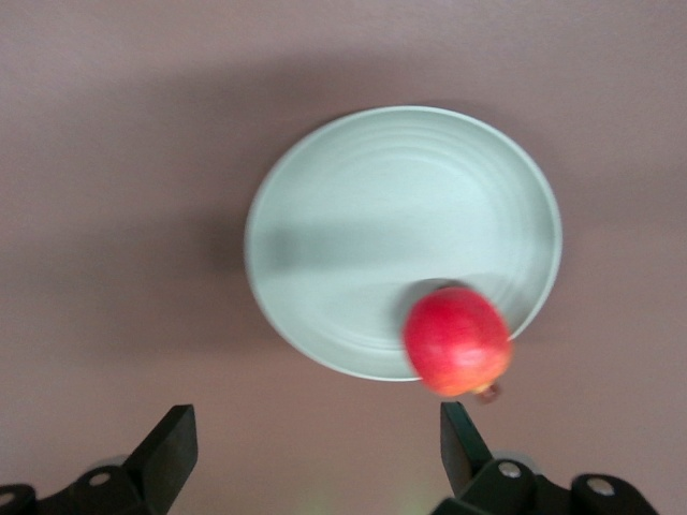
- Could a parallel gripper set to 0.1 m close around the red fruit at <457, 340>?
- Yes.
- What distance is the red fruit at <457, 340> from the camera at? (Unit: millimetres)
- ~284 mm.
